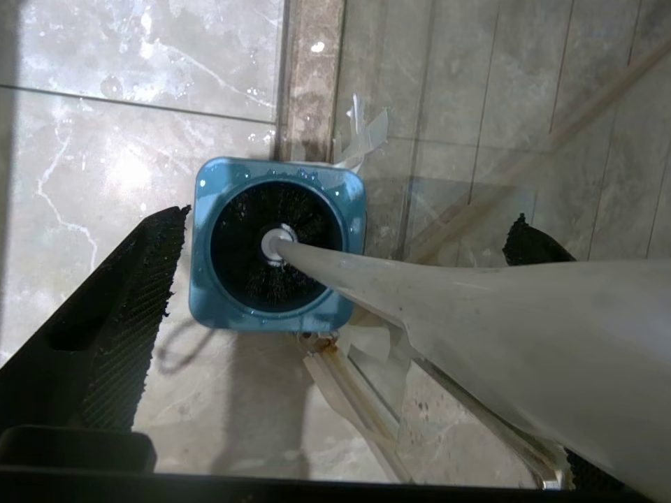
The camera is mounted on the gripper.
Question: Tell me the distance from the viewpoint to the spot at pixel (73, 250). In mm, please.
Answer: 360

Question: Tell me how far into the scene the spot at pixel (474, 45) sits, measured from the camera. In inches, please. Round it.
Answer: 16

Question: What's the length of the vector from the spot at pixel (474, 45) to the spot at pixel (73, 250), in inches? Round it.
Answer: 16

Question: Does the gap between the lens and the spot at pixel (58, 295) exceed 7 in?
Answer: Yes.

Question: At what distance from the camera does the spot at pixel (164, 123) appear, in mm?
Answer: 371

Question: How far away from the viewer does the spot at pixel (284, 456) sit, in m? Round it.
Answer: 0.46

